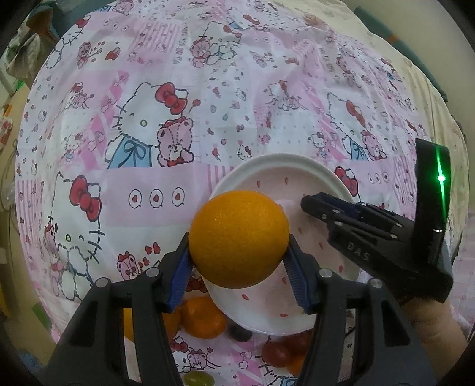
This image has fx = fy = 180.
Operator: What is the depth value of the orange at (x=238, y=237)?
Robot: 8.6 centimetres.
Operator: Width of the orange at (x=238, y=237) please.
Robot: 5.5 centimetres.
